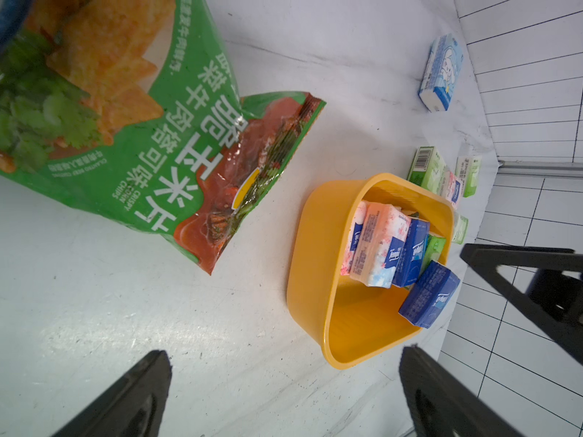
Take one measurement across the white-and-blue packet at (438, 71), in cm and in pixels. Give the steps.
Real span ≈ 4.7 cm
Edge pixels: (425, 67), (458, 77)
Apparent span = √((458 - 425)² + (77 - 67)²) = 34 px
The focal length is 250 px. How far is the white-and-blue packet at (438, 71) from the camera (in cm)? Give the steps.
Depth = focal length · real span / apparent span = 250 · 4.7 / 34 = 34.6 cm
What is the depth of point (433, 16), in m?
0.323
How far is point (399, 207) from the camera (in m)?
0.303
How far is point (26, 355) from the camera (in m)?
0.131
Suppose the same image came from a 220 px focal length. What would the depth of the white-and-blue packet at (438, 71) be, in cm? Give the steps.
Depth = focal length · real span / apparent span = 220 · 4.7 / 34 = 30.4 cm
